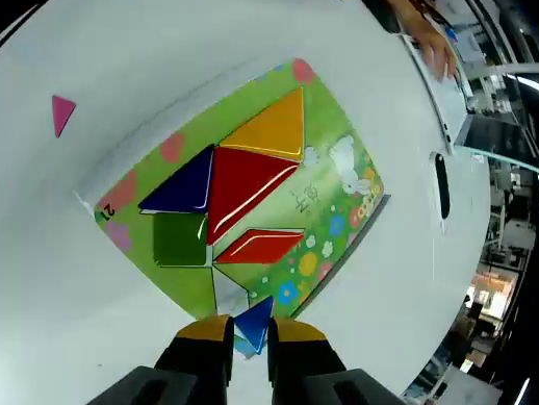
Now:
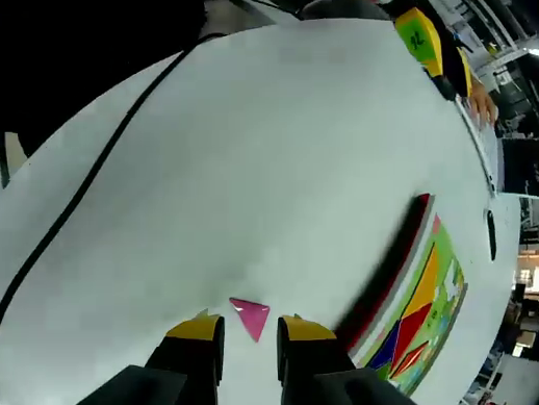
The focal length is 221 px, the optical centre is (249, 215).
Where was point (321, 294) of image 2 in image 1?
[128, 102]
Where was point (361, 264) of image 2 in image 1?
[185, 87]
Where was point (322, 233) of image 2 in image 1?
[145, 53]
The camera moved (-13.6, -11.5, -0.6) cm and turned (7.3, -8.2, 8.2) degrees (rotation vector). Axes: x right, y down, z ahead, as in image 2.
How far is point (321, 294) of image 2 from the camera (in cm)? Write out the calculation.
Same point in image 1: (128, 102)
Lens distortion: too large to triangulate
Depth ≈ 15.8 cm
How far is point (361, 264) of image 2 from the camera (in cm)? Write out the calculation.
Same point in image 1: (185, 87)
Lens distortion: too large to triangulate
Depth ≈ 16.8 cm
